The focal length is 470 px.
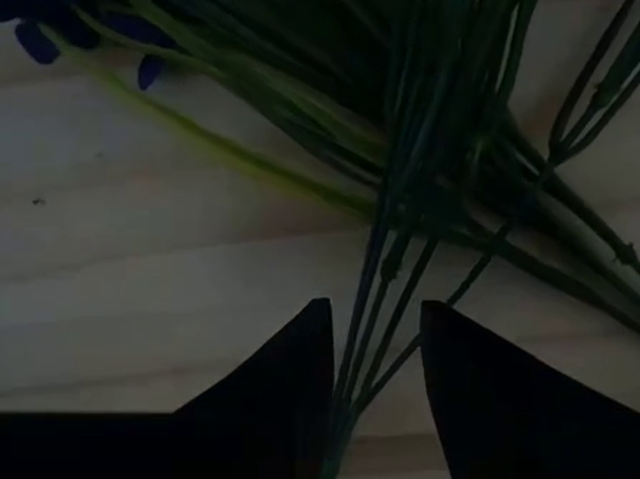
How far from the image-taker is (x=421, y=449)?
5.47 inches

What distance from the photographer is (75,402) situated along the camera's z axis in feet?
0.508

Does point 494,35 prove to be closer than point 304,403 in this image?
No

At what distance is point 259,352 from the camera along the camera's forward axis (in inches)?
3.03

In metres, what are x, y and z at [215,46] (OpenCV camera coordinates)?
(-0.023, -0.043, 0.105)

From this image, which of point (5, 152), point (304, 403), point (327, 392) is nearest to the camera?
point (304, 403)

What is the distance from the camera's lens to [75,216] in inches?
5.54

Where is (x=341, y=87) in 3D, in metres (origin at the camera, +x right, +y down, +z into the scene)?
(0.005, -0.034, 0.106)

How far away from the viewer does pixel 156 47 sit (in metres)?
0.105

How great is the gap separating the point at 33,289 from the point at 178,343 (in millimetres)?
49

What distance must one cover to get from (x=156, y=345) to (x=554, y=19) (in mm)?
142

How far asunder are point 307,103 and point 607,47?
74 millimetres

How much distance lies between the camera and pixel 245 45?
105mm

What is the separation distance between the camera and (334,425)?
137 millimetres

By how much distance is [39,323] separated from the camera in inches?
5.93

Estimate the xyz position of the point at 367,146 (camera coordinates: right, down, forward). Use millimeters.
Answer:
(11, -21, 107)

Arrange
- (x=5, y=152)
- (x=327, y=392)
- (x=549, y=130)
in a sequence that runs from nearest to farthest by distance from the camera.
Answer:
1. (x=327, y=392)
2. (x=549, y=130)
3. (x=5, y=152)

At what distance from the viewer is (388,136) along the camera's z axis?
10.5 centimetres

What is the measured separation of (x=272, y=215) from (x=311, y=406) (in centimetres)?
7.0

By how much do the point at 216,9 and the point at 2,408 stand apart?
14.9 centimetres

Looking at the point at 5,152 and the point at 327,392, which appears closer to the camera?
the point at 327,392

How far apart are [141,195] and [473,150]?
92mm
